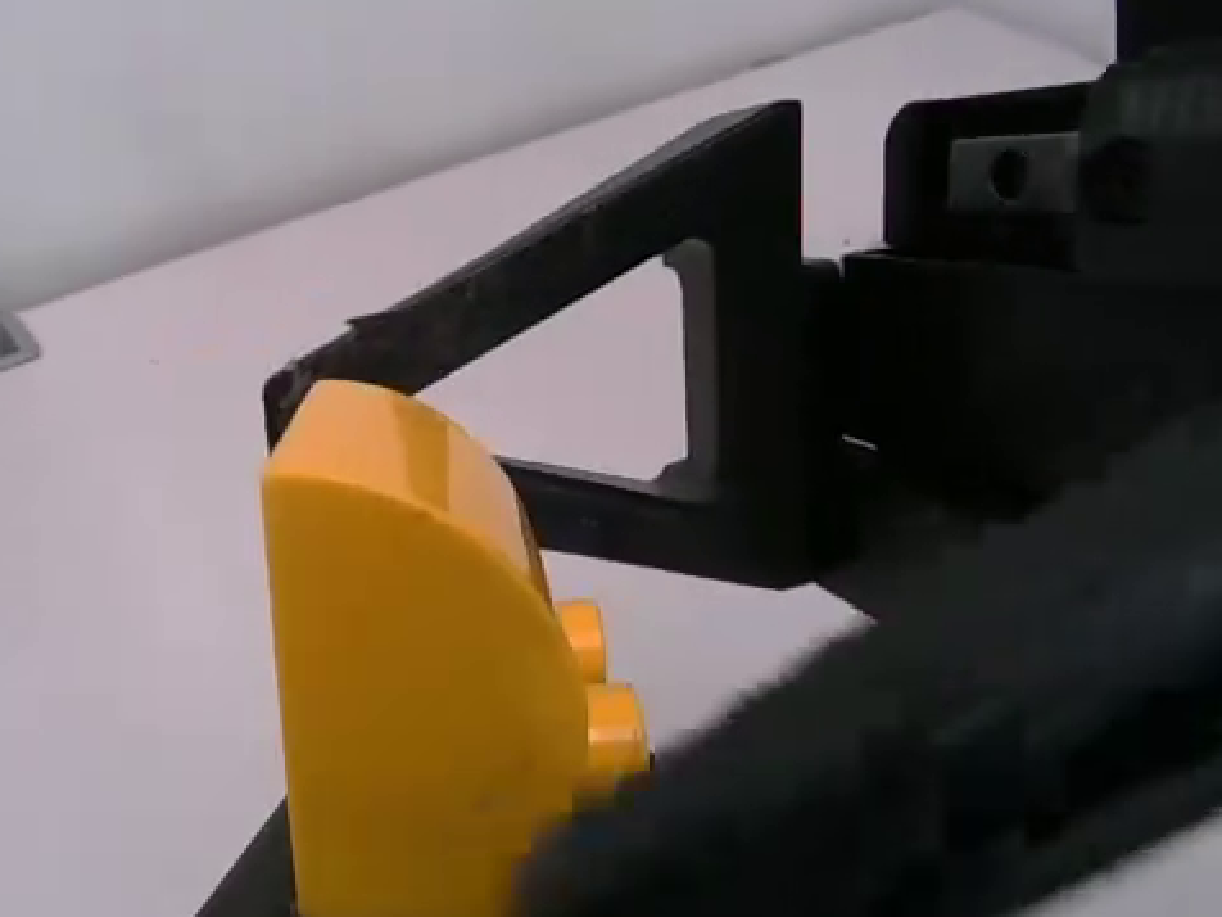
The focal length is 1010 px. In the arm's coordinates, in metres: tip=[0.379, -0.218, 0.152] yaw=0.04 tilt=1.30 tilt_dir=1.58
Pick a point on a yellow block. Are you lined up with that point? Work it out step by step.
Yellow block: pixel (412, 725)
Going straight down, the gripper lands at: (476, 815)
Error right in the picture: about -0.008 m
Error up in the picture: about -0.013 m, ignoring height (the point only appears above the landing spot because of the viewpoint)
Picture right, in the arm's axes = (cos(yaw), sin(yaw)) = (cos(0.04), sin(0.04)) = (0.999, 0.040)
Picture up, in the arm's axes = (-sin(yaw), cos(yaw)) = (-0.040, 0.999)
Move = error right * picture right + error up * picture up = -0.008 * (0.999, 0.040) + (-0.013) * (-0.040, 0.999) = (-0.007, -0.013) m
New position = tip + move = (0.379, -0.218) + (-0.007, -0.013) = (0.372, -0.231) m
Length of the move = sqrt((-0.007)^2 + (-0.013)^2) = 0.015 m
Lined up (within 0.02 m)? 0.015 < 0.02, so yes
